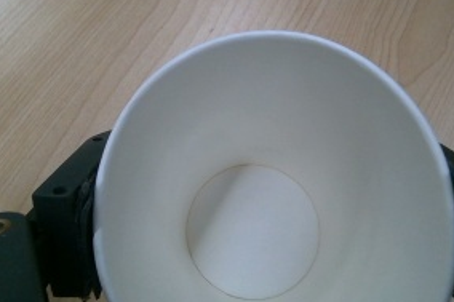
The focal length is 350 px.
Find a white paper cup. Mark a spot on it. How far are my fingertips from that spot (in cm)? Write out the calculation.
Where the fingertips would meet: pixel (250, 168), depth ≈ 11.4 cm
White paper cup: pixel (275, 216), depth ≈ 11.9 cm
Forward = object depth − fingertip depth = 11.9 − 11.4 = 0.5 cm
Right of the fingertips ≈ 0.9 cm
Down from the fingertips ≈ 1.7 cm
Total distance = √(forward² + right² + down²) = √(0.5² + 0.9² + 1.7²) = 2.0 cm
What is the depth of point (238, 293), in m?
0.112
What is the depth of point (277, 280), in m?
0.112
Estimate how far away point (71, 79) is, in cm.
16.3
